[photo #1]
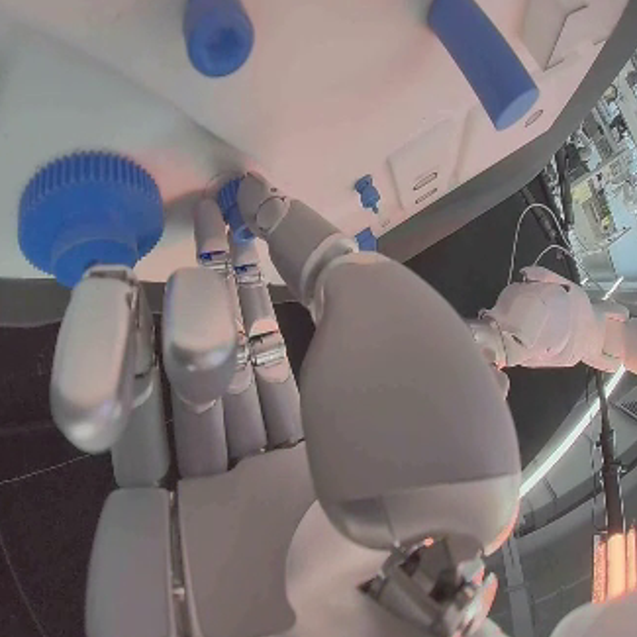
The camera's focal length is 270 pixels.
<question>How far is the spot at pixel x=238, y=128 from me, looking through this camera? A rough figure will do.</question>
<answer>7 cm.</answer>
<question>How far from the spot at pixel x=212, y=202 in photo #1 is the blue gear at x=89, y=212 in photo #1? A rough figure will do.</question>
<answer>6 cm.</answer>
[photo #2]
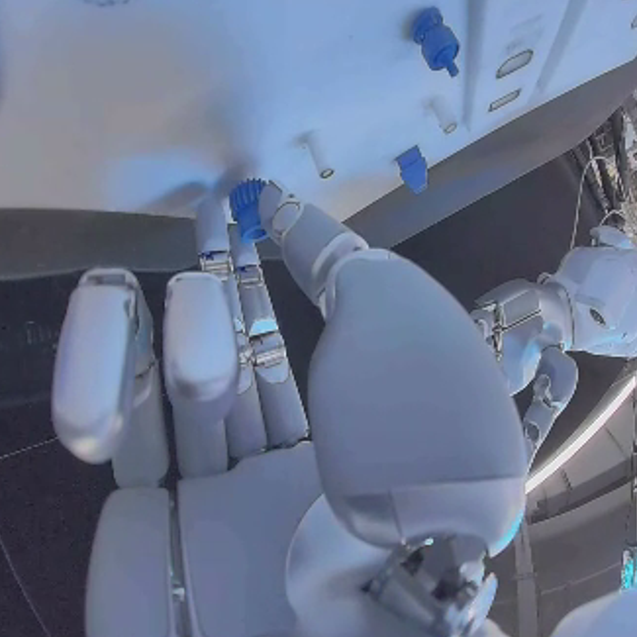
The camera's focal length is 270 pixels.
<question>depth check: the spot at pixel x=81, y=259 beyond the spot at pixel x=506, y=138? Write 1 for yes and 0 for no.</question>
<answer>0</answer>
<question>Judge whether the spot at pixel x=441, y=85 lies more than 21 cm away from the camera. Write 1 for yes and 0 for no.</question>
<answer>0</answer>
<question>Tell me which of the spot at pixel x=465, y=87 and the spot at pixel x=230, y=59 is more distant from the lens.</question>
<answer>The spot at pixel x=465, y=87.</answer>
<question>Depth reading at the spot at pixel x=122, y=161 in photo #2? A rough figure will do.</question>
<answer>8 cm.</answer>
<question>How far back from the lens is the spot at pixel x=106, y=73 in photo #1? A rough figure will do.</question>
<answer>4 cm.</answer>
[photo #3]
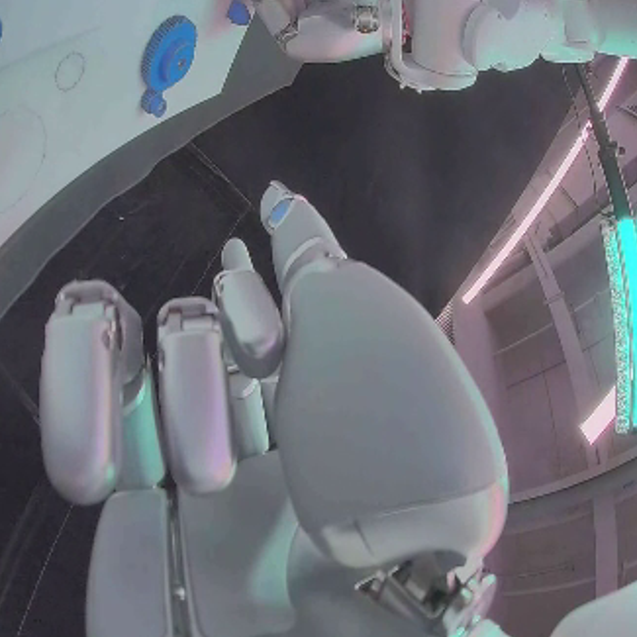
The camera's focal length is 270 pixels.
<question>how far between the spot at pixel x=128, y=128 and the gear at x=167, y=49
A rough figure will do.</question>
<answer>8 cm.</answer>
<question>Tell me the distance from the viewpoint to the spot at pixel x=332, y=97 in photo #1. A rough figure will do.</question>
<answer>8 cm.</answer>
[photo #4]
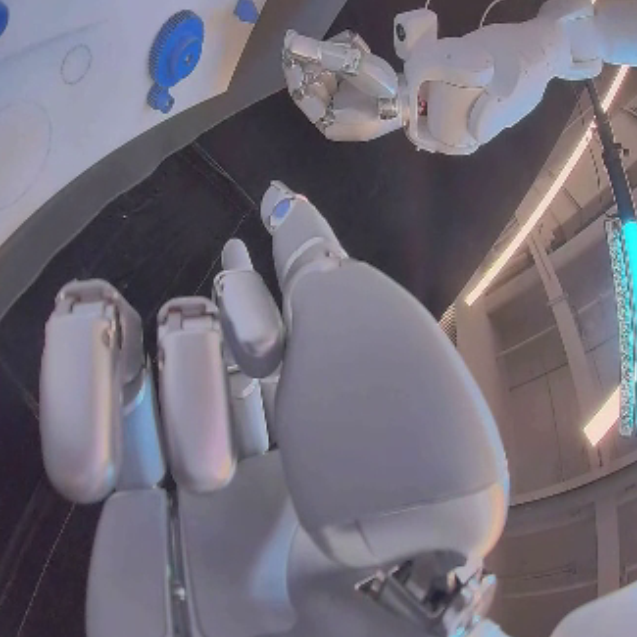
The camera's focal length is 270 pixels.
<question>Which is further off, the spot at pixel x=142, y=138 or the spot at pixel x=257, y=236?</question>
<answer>The spot at pixel x=257, y=236.</answer>
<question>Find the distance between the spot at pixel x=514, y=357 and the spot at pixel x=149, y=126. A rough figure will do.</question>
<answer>312 cm.</answer>
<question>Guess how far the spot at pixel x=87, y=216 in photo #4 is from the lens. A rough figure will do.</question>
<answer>20 cm.</answer>
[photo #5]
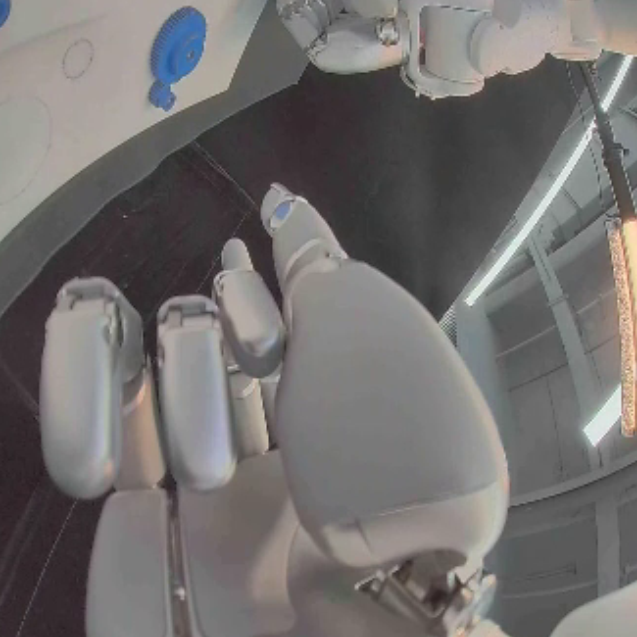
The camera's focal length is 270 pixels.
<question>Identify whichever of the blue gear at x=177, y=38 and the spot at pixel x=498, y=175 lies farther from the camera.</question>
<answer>The spot at pixel x=498, y=175.</answer>
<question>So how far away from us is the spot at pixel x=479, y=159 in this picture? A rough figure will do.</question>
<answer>93 cm.</answer>
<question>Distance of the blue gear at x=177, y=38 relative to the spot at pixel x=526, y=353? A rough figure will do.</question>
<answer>312 cm.</answer>
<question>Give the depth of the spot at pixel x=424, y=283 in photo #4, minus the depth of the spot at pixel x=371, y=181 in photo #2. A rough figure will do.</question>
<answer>104 cm.</answer>
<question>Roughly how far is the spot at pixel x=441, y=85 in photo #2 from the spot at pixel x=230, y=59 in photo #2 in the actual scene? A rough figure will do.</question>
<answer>11 cm.</answer>
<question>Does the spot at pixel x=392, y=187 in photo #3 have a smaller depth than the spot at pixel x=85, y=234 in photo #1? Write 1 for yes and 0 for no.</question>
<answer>0</answer>
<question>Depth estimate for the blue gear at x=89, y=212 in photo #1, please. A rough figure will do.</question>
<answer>7 cm.</answer>
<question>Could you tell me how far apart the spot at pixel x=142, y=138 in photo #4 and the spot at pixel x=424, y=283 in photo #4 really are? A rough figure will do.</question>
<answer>125 cm.</answer>
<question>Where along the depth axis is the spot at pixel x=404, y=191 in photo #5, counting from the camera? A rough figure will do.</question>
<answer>100 cm.</answer>
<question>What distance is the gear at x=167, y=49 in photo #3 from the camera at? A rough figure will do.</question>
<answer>15 cm.</answer>
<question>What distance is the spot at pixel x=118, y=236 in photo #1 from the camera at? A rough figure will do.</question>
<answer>8 cm.</answer>
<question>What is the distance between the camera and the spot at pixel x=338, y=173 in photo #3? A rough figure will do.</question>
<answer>97 cm.</answer>
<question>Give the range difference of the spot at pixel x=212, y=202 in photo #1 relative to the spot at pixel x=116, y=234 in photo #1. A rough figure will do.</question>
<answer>4 cm.</answer>
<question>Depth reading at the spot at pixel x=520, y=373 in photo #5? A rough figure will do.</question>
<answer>227 cm.</answer>
